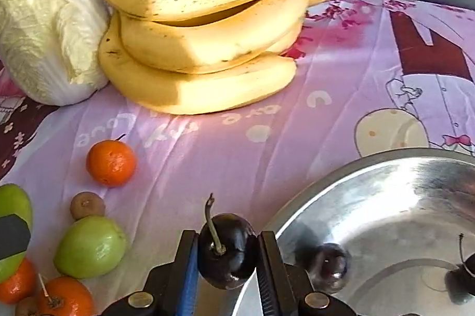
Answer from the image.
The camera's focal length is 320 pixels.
[request] If the dark cherry at pixel (228, 247) were put where the cabbage is and the cabbage where the dark cherry at pixel (228, 247) is, would the cabbage be moving away from the camera? Answer in JSON.
[reply] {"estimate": "no"}
[request] Suppose you list the objects from nearest to farthest relative to the camera. Is the dark cherry at pixel (228, 247) listed later than the cabbage? Answer in JSON.
[reply] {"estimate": "no"}
[request] Suppose I mirror this picture across its horizontal axis. Would the steel bowl at pixel (398, 210) then appear on the left or right? Answer in JSON.
[reply] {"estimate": "right"}
[request] Working up from the photo's lower edge, would the cabbage be met sooner than the dark cherry at pixel (228, 247)? Answer in JSON.
[reply] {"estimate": "no"}
[request] If a sheet were pulled sideways across the picture so it covered the cabbage before the dark cherry at pixel (228, 247), which side would it come from, left or right? Answer in JSON.
[reply] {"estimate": "left"}
[request] If the dark cherry at pixel (228, 247) were packed so it is in the same image column as the cabbage, would that mean pushing it right? Answer in JSON.
[reply] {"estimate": "no"}
